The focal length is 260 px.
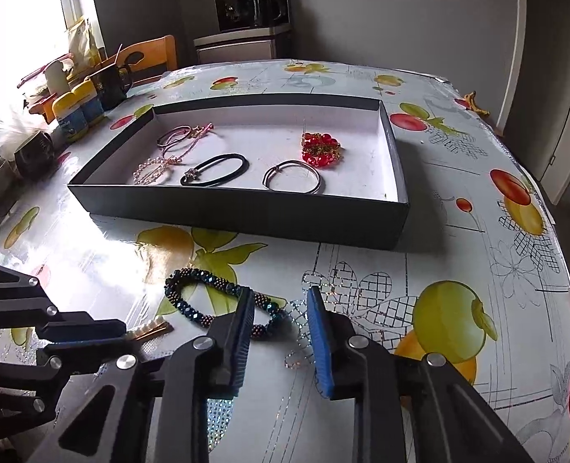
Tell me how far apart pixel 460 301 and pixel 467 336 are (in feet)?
0.077

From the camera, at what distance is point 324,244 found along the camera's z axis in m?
0.167

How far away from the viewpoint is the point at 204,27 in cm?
109.9

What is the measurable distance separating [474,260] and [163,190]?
0.224 meters

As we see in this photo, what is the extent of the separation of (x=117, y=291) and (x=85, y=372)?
7.0 cm

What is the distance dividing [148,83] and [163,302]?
750 mm

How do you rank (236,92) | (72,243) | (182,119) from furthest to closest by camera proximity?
(236,92)
(182,119)
(72,243)

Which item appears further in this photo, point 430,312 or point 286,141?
point 286,141

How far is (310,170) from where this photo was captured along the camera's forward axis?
0.215 meters

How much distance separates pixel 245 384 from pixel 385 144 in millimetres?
210

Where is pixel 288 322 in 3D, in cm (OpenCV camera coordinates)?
(0.2, 5.0, 13.4)

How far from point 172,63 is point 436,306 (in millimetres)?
903

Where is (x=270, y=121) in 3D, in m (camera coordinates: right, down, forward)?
(-0.017, -0.128, 0.279)

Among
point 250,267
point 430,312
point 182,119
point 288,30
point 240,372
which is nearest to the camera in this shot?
point 240,372

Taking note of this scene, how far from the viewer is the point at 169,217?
18.3 cm

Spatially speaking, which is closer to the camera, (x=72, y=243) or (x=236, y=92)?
(x=72, y=243)

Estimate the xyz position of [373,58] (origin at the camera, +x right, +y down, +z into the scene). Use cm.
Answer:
(47.6, -91.8, 107.0)

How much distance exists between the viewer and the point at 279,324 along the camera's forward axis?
5.22 inches

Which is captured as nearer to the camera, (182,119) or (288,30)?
(182,119)

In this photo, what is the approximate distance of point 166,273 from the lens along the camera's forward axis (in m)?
0.160

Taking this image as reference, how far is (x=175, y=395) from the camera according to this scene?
5.7cm

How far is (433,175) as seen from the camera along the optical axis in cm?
20.9

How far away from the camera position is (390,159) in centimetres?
18.1
